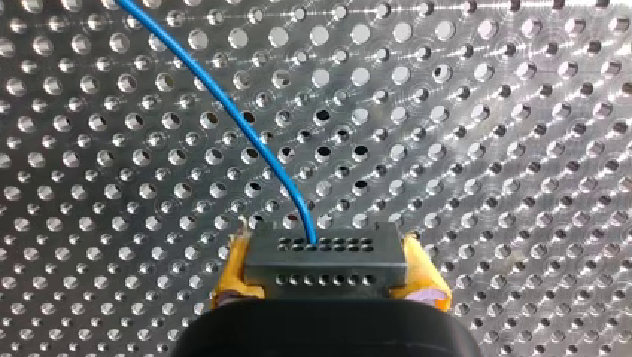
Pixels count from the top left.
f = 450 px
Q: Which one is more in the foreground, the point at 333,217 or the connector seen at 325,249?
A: the connector seen at 325,249
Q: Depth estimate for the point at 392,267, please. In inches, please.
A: 4.4in
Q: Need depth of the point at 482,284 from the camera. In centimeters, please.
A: 26.7cm
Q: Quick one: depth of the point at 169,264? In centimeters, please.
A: 27.3cm
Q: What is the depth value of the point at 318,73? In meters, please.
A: 0.226m
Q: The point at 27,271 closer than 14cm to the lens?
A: no
